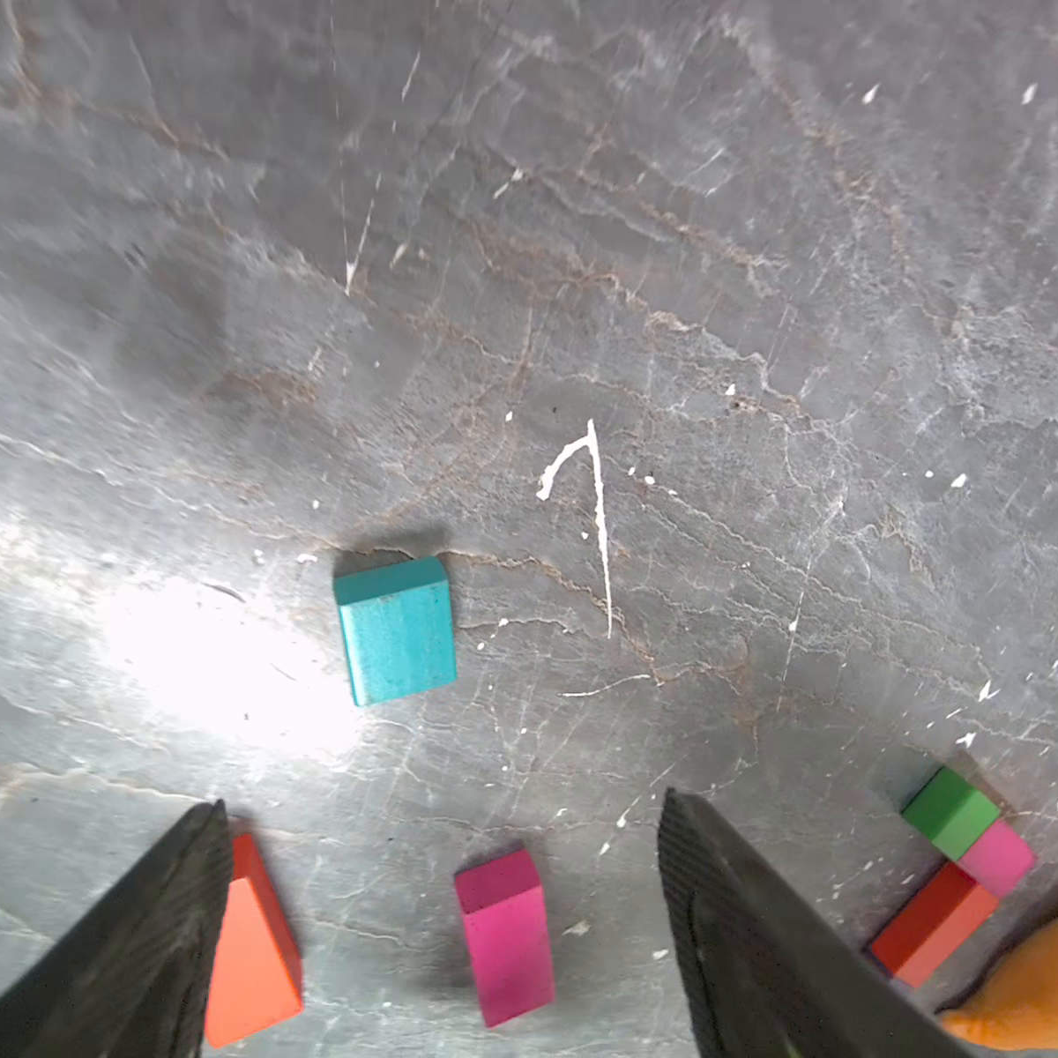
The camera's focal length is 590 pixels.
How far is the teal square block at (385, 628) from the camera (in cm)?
15.1
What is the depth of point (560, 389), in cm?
16.2
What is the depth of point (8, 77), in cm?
11.2
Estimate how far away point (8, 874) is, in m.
0.164
